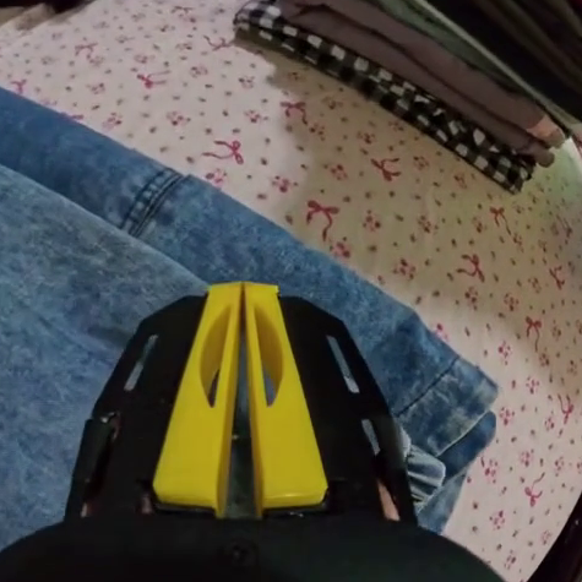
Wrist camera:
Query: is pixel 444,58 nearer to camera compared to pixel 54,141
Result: no
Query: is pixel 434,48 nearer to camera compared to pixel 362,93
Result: yes
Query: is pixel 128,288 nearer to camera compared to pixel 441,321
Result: yes
